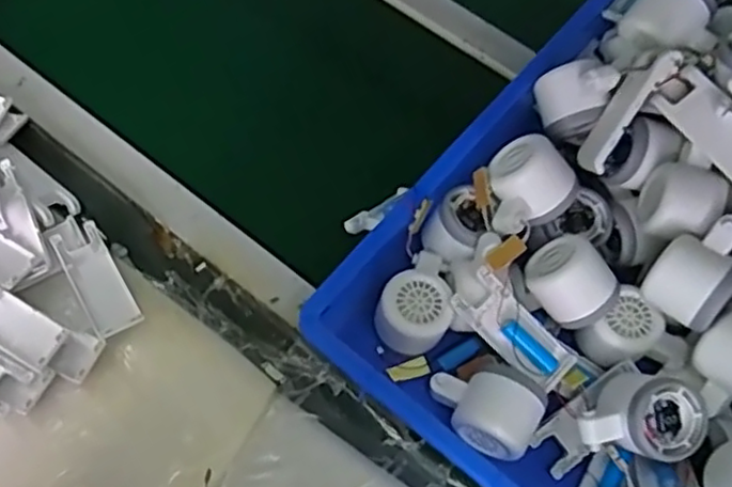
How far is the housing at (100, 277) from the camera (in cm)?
58.6
